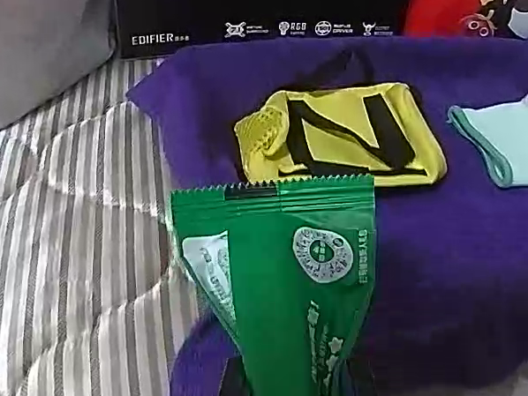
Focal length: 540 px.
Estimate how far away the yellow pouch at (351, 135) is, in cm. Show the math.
True size ~ 10.0 cm
Endpoints: (237, 138), (432, 133)
Apparent size = sqrt((432 - 237)**2 + (138 - 133)**2) = 195 px
Depth = focal length * true size / apparent size = 540 * 10.0 / 195 = 27.7 cm
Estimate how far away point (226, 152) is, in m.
0.26
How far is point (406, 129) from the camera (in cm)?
27.6
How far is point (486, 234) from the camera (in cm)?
26.3
